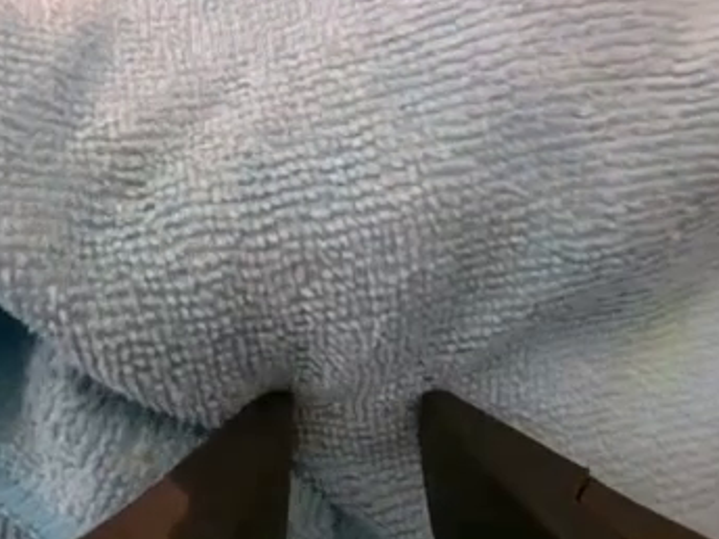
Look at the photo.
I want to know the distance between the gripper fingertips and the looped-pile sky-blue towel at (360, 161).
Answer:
42 mm
